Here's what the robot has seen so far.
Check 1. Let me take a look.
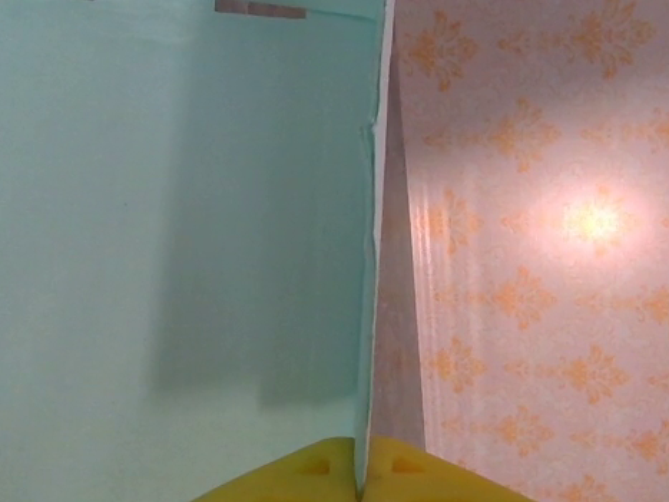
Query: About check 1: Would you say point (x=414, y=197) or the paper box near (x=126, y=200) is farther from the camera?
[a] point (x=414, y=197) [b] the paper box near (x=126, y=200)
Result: a
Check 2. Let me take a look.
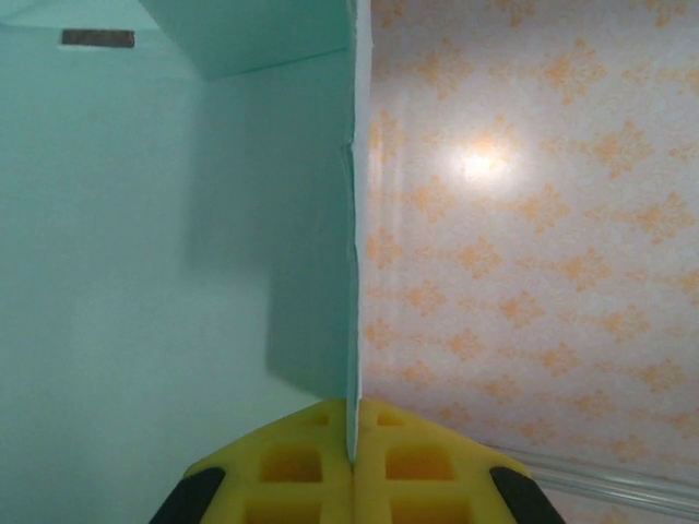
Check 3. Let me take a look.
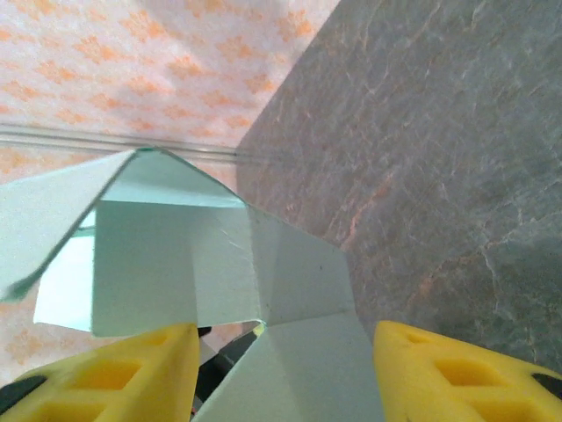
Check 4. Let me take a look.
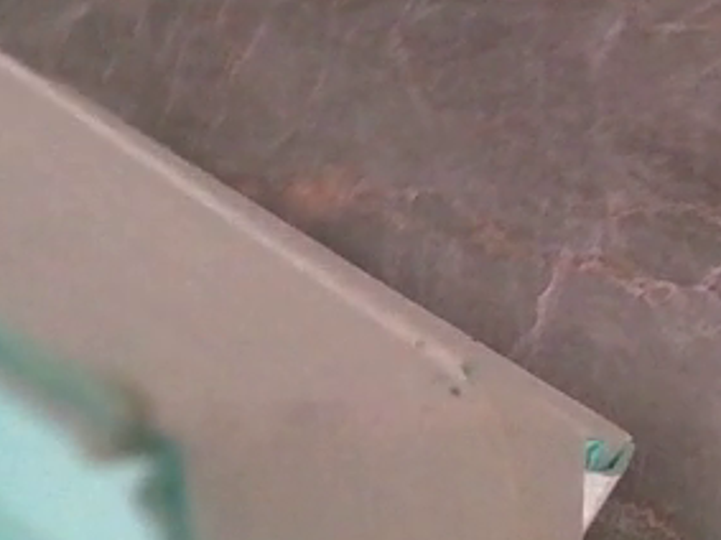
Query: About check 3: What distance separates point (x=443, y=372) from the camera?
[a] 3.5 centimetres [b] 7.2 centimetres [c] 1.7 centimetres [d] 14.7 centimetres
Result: b
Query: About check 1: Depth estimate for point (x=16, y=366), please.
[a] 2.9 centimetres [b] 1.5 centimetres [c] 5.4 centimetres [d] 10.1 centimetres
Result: d
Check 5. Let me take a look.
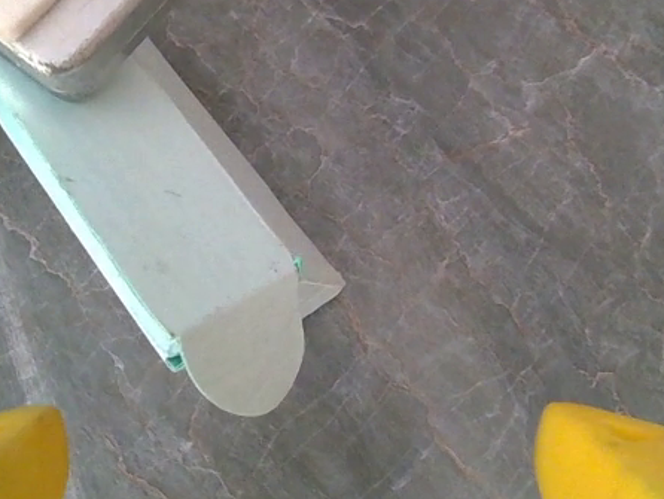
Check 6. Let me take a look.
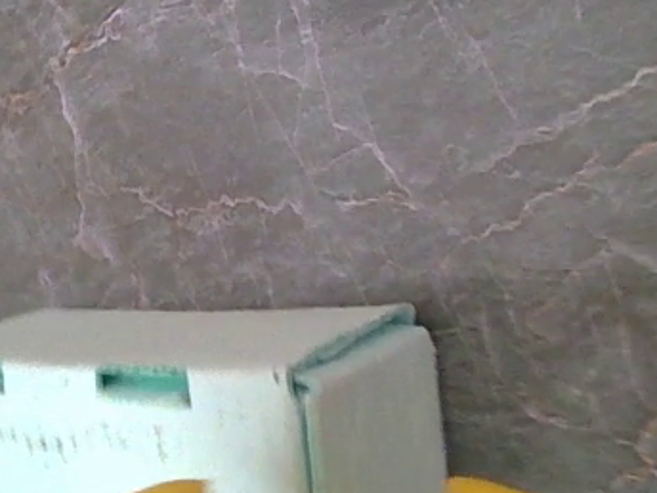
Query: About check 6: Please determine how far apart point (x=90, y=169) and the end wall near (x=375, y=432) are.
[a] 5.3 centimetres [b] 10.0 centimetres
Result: b
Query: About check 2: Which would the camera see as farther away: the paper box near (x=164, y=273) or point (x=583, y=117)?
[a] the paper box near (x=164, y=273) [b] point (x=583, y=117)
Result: b
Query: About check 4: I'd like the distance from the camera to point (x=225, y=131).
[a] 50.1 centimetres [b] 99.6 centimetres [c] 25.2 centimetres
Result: c
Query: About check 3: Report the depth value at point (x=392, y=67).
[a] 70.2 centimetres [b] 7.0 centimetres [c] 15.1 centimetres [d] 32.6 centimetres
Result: d
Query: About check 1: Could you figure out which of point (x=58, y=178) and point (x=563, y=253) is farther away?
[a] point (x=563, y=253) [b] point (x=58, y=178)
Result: a
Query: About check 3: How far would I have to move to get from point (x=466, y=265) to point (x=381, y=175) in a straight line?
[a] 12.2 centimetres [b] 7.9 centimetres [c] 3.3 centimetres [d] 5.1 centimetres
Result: a
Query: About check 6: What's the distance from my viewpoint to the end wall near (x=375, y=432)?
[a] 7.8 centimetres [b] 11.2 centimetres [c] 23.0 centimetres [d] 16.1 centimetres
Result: b
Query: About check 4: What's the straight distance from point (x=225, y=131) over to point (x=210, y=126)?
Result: 0.4 centimetres
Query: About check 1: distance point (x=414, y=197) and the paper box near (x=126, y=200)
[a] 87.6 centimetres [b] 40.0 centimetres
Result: b
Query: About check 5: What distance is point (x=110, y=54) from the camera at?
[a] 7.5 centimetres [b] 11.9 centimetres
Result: b
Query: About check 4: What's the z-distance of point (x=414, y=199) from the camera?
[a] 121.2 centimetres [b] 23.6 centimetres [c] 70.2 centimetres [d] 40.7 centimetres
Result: b
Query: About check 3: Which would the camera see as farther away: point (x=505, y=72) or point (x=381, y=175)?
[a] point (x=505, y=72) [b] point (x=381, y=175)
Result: b
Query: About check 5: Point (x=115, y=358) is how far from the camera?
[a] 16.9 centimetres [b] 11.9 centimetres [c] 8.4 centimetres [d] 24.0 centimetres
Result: d
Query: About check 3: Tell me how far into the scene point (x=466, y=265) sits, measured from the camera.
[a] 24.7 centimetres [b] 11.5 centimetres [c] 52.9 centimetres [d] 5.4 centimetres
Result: a
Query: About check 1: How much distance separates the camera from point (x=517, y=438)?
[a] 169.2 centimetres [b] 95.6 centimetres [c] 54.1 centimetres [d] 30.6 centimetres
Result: c
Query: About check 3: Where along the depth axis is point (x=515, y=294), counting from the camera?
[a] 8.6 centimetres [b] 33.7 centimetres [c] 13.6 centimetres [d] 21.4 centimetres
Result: d
